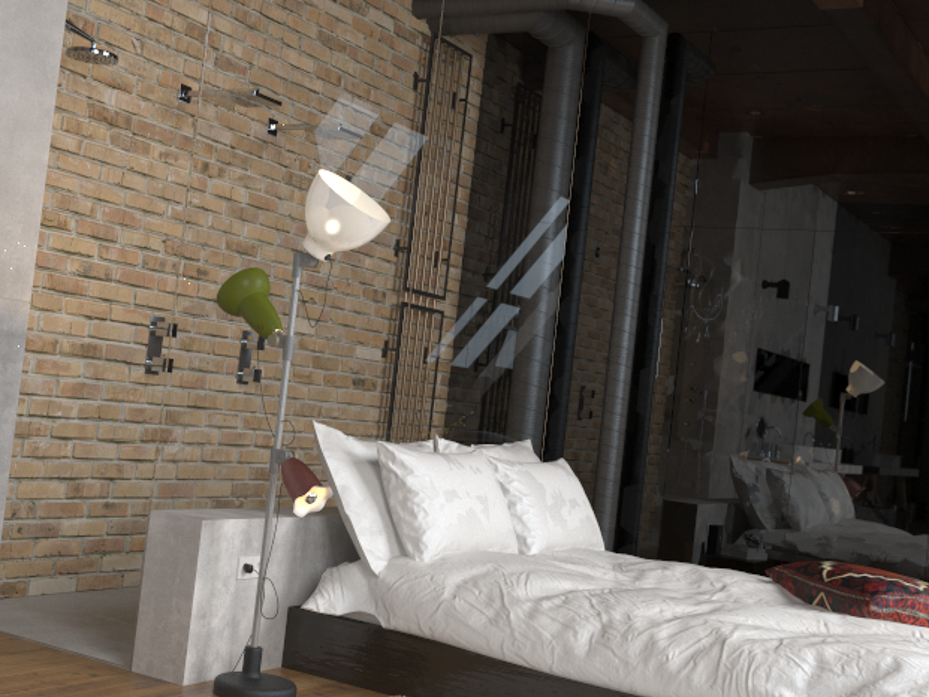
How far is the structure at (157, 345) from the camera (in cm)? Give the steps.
Edge pixels: (163, 316), (155, 375)
Physical size ≈ 25.1 cm
Size in the image = sqrt((163 - 155)^2 + (375 - 316)^2) = 60 px
Focal length ≈ 1330 px
Distance from the camera = focal length * physical size / size in the image = 1330 * 25.1 / 60 = 556.4 cm
